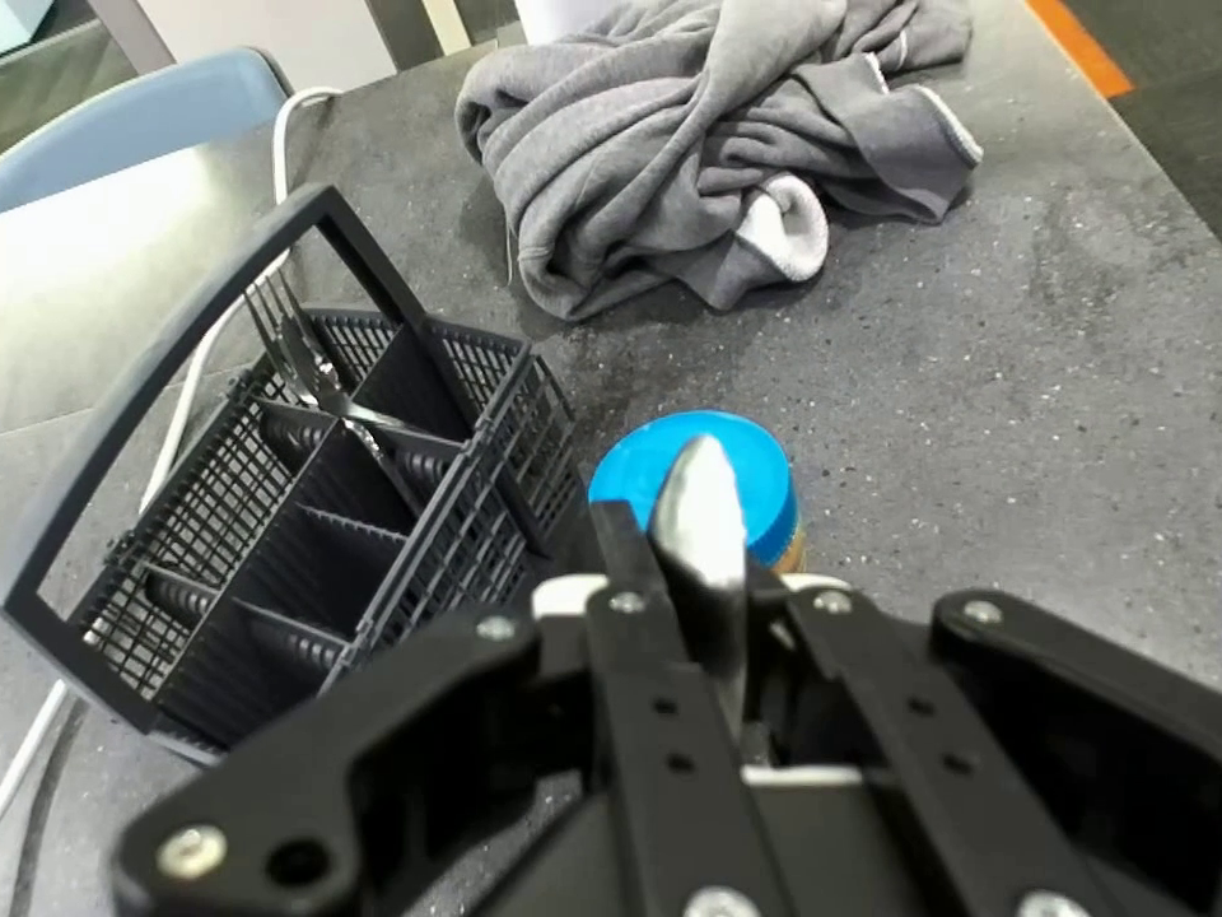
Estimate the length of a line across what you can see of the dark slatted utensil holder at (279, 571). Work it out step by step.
Real size ≈ 22.5 cm
Edges: (131, 723), (455, 325)
Size in pixels = √((455 - 131)² + (723 - 325)²) = 513 px
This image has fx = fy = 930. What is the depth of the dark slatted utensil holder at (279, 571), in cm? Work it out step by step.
Depth = focal length · real size / size in pixels = 930 · 22.5 / 513 = 40.8 cm
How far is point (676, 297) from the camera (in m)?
0.57
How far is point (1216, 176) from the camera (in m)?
1.54
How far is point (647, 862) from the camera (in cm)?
7.5
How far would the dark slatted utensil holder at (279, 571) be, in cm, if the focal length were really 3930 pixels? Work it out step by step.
Depth = focal length · real size / size in pixels = 3930 · 22.5 / 513 = 172.4 cm
